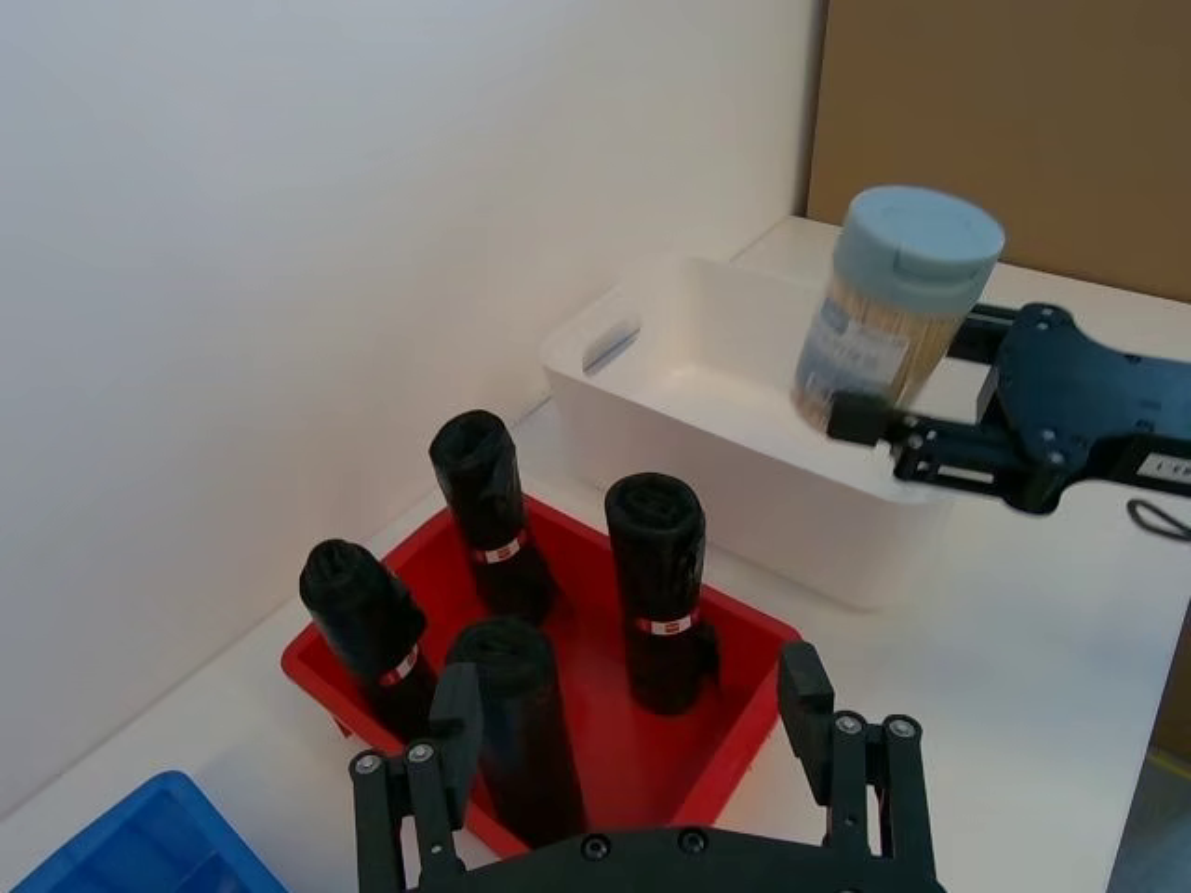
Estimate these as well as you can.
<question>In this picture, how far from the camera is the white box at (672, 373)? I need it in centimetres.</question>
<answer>roughly 68.3 centimetres</answer>
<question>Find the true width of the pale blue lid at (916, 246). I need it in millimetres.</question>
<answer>roughly 48 millimetres</answer>
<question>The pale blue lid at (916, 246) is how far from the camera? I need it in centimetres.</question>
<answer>roughly 22.7 centimetres</answer>
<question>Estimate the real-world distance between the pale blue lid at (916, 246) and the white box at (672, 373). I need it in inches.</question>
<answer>roughly 18.0 inches</answer>
